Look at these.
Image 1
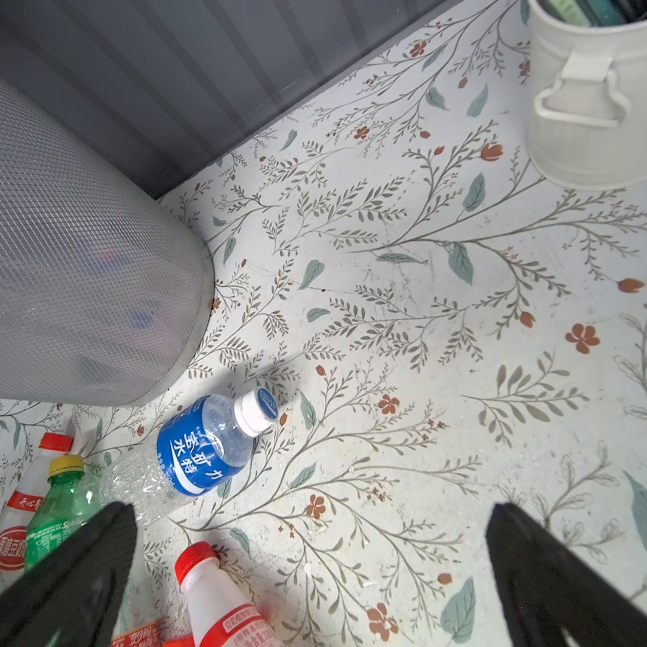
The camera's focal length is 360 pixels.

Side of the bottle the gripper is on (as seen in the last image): right
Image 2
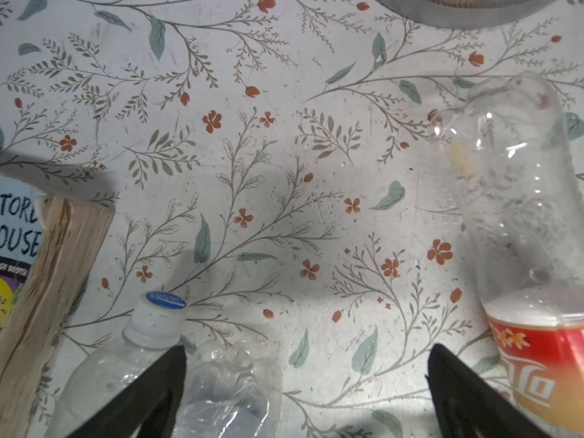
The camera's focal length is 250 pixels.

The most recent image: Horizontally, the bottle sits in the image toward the right.
